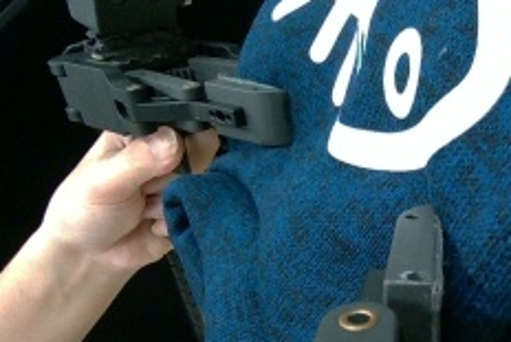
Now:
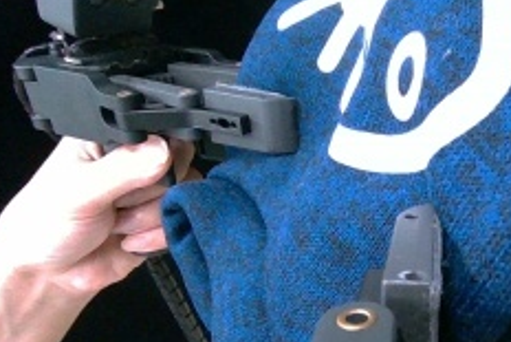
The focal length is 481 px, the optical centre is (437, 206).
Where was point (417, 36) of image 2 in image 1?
moved
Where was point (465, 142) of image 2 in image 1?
moved
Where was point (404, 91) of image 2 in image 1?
moved
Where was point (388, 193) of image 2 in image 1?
moved
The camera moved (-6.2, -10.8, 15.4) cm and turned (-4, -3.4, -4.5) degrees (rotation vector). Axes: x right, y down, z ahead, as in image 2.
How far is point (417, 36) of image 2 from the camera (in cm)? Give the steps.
Same point in image 1: it moved, so can't triangulate
Depth by eye ≈ 12.5 cm
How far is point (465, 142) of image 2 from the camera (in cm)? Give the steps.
Same point in image 1: it moved, so can't triangulate
Depth by eye ≈ 9.4 cm
